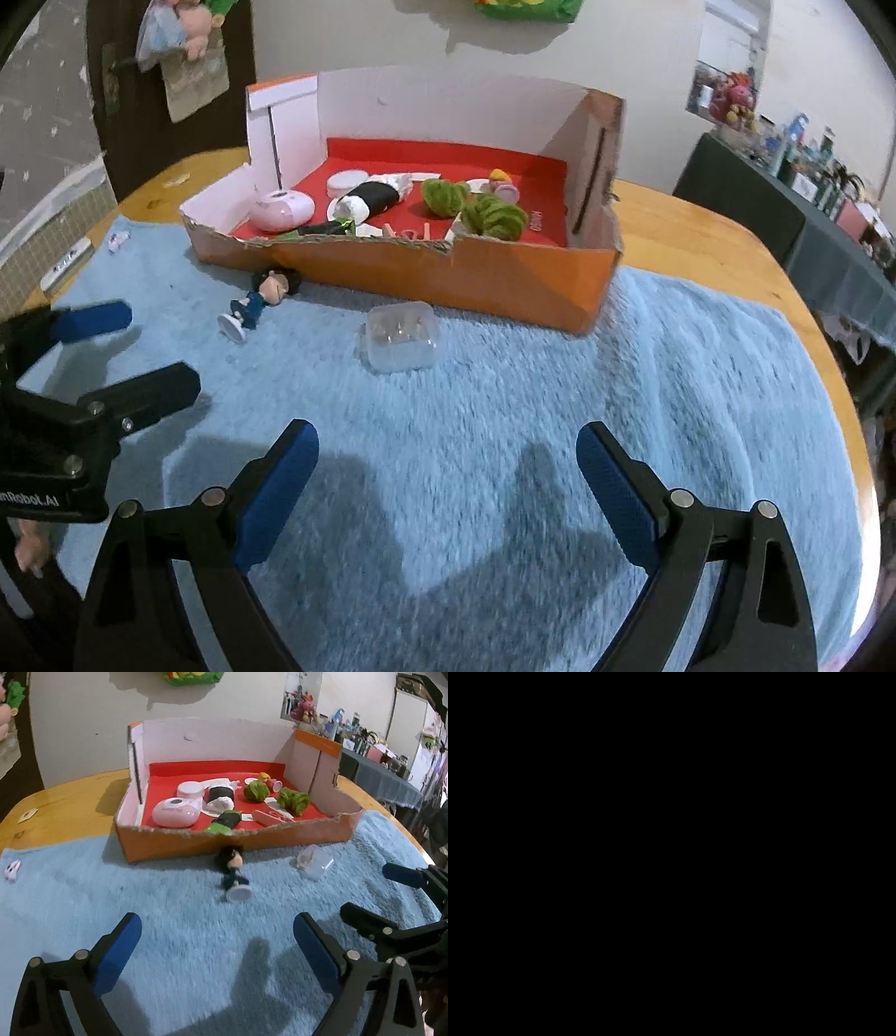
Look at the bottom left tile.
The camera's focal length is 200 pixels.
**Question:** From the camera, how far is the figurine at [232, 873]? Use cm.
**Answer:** around 15.6 cm

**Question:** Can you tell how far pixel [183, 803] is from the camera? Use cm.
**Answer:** around 19.7 cm

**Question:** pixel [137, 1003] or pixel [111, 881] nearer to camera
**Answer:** pixel [137, 1003]

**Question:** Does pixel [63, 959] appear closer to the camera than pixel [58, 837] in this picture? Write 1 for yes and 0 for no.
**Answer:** 1

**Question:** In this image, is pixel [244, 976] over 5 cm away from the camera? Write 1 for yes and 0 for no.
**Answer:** 1

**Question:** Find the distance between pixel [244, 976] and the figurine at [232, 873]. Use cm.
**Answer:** around 8.0 cm

